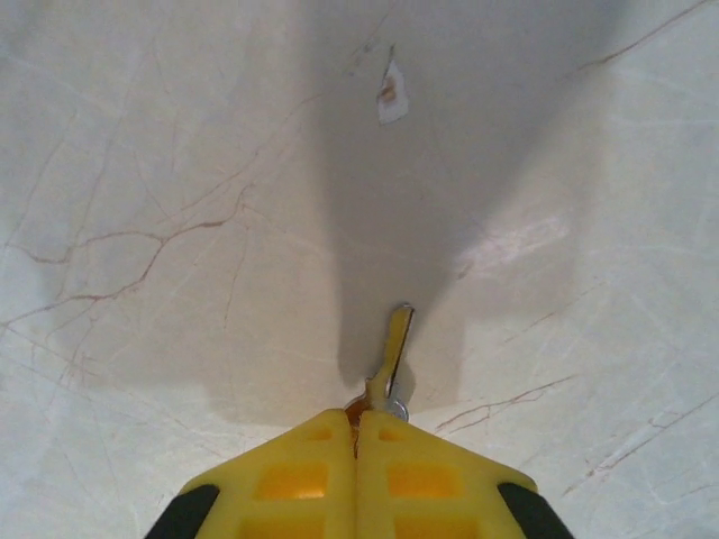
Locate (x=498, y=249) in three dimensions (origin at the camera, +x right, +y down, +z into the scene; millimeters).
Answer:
(28, -4, 85)

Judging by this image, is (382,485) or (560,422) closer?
(382,485)

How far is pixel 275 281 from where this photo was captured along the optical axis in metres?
0.085

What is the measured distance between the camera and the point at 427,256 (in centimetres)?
8.5

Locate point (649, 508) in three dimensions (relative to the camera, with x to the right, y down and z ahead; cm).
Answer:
(7.8, 6.2, 11.4)

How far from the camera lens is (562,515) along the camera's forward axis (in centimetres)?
11.4

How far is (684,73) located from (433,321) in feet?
0.203

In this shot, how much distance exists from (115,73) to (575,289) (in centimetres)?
9.3

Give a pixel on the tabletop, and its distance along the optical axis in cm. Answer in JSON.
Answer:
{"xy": [169, 168], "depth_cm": 7.6}

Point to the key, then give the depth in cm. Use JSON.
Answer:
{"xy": [396, 337], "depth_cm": 9.1}

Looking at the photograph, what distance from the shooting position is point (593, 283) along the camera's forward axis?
0.292 feet

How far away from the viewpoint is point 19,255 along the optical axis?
0.081 meters

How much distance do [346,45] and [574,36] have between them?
0.038 metres

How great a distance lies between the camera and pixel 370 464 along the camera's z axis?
68 millimetres

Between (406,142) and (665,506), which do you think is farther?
(665,506)

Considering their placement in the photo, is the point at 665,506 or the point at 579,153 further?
the point at 665,506

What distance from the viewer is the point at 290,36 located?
70 mm

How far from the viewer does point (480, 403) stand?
9.9cm

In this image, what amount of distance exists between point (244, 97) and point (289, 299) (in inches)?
1.48
